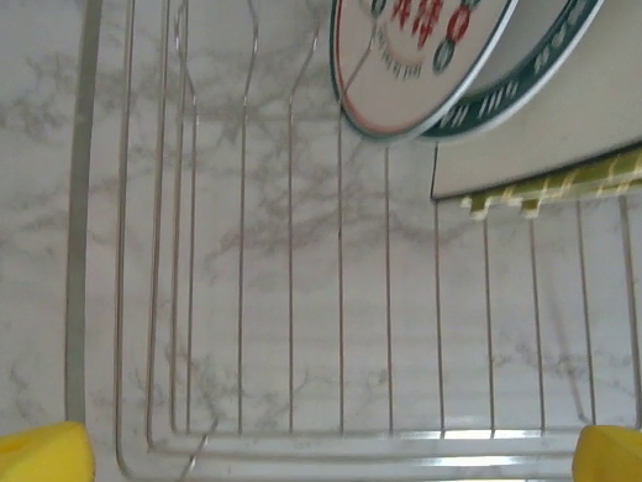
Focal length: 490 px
Figure out whether point (596, 140) or point (110, 372) is nearer the camera. Tell me briefly.
Closer: point (596, 140)

Estimate how far the dish rack seen at (83, 268) lies from point (110, 372) in the physical scene. [inches] Tell me briefly.
Close to 2.8 inches.

What distance separates point (293, 61) from the camera? [inches] Tell me briefly.
Looks like 13.6 inches.

Estimate how far from the lens the dish rack seen at (83, 268) is. [inches] Tell me briefly.
12.7 inches from the camera.

From where this photo was taken, how far away is point (43, 100)? [inches] Answer in a sentence.
It's about 13.5 inches away.

How far does the camera sit from point (211, 19)? [inches] Tell me briefly.
Looks like 13.8 inches.

Distance of point (70, 103) from the lens? [inches] Answer in a sentence.
It's roughly 13.5 inches from the lens.

